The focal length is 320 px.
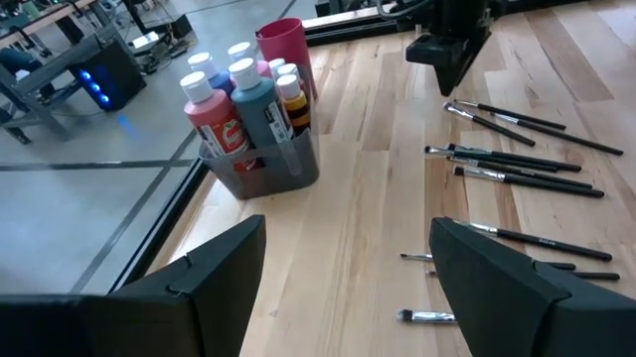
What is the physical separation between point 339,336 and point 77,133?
356.1cm

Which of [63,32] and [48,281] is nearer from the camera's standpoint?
[48,281]

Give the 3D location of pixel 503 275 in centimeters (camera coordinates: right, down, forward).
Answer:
(4.0, 2.1, 7.0)

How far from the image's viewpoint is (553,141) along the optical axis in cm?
36.7

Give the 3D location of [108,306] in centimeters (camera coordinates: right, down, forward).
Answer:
(-2.6, 1.5, 3.9)

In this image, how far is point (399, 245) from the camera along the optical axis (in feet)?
1.064

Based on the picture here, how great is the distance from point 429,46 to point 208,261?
356mm

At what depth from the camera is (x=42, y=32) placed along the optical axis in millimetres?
2977

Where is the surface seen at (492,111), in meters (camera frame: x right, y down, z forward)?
(0.229, -0.093, 0.425)

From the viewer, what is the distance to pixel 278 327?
297mm

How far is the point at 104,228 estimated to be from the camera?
185.1 cm

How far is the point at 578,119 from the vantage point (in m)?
0.379

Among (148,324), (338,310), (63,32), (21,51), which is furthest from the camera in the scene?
(63,32)

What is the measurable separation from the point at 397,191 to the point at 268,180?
0.521 ft

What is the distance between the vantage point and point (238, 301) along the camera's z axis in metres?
0.081

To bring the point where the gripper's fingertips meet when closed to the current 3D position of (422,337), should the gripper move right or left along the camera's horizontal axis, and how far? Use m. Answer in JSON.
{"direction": "right", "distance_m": 0.073}

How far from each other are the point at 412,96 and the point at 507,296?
470mm

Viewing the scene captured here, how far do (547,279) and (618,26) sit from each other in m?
0.646

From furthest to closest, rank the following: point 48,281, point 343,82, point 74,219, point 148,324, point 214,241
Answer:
1. point 74,219
2. point 48,281
3. point 343,82
4. point 214,241
5. point 148,324

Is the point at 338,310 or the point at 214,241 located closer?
the point at 214,241

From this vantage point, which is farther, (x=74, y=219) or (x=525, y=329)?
(x=74, y=219)

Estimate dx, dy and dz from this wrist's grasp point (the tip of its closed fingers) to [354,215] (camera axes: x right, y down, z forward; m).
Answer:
(0.029, 0.020, 0.257)

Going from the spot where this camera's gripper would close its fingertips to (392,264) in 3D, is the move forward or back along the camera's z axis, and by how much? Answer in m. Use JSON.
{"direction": "forward", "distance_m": 0.203}

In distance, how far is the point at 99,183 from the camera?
222.9cm

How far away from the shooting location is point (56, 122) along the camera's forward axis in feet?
9.383

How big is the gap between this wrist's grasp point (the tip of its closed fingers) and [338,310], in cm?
20.9

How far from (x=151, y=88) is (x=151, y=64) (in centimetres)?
61.3
